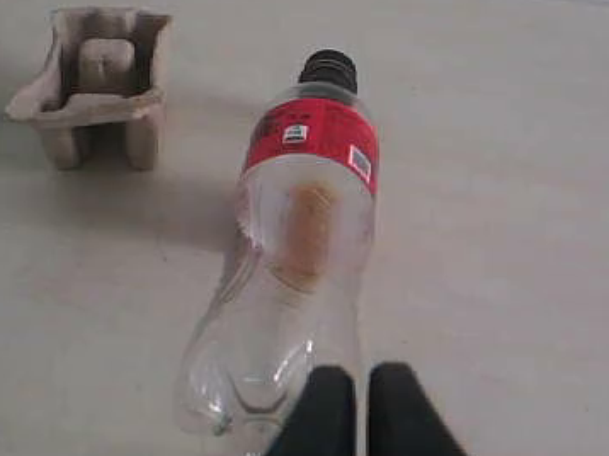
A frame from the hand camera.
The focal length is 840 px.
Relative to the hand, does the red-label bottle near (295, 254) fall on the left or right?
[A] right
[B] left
B
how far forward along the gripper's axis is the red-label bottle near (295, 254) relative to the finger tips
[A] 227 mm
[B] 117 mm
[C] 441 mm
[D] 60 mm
A
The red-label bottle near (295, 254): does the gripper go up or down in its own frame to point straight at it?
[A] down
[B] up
A
